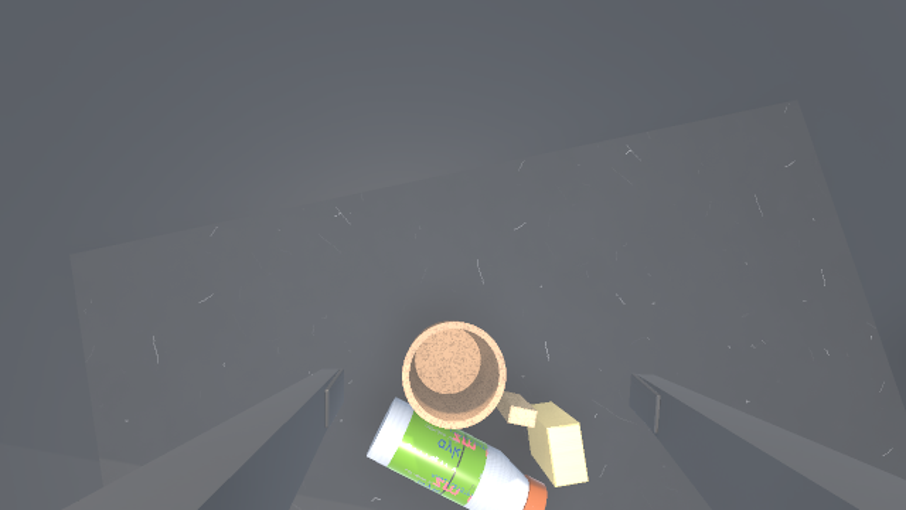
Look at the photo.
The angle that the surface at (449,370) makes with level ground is 0 deg.
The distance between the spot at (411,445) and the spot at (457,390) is 56mm.
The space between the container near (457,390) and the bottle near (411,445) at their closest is 9mm.
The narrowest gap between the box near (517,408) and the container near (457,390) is 14mm.
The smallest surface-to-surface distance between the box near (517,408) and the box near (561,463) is 5mm.
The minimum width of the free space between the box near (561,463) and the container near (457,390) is 38mm.
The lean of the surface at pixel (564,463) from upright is 90 deg.
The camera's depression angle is 82 deg.
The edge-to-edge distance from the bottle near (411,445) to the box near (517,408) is 25mm.
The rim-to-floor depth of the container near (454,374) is 64mm.
